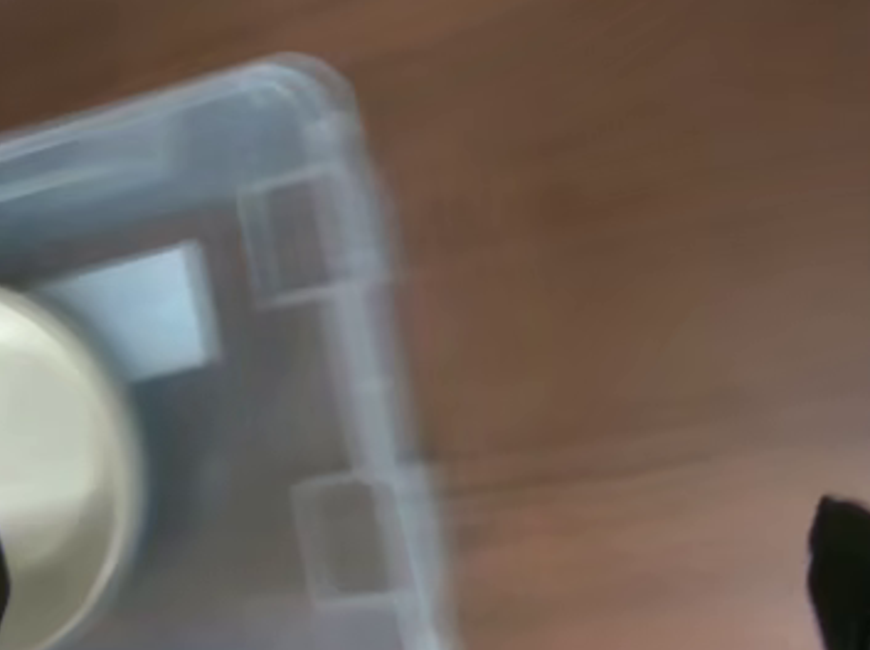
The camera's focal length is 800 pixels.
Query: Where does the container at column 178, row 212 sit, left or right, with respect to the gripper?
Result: left
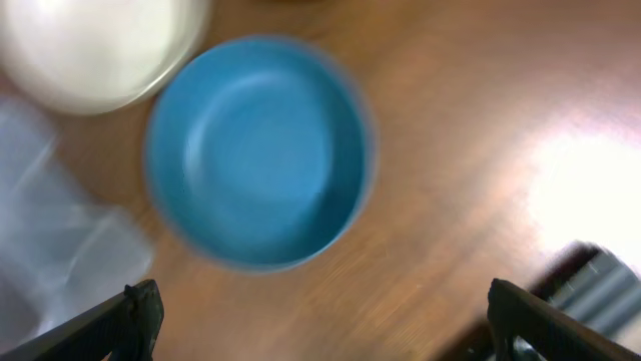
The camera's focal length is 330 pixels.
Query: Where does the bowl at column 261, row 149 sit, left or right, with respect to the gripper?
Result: left
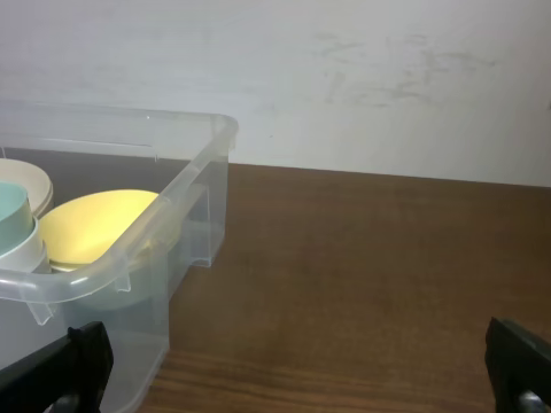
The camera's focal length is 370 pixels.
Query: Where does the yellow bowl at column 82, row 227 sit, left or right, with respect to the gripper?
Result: left
